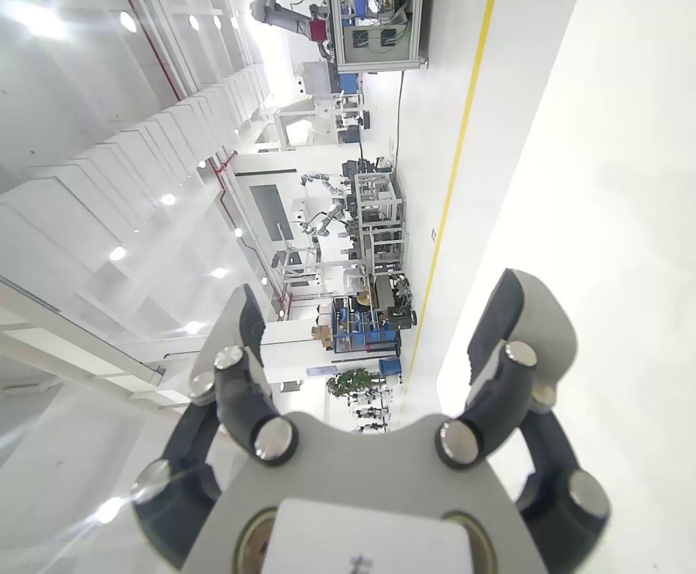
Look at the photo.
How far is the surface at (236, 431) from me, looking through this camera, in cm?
6.3 cm

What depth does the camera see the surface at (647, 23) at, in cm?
16.2 cm

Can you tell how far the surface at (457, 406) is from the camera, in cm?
64.6 cm

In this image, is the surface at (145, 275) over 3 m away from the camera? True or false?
true

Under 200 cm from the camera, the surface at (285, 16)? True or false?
false

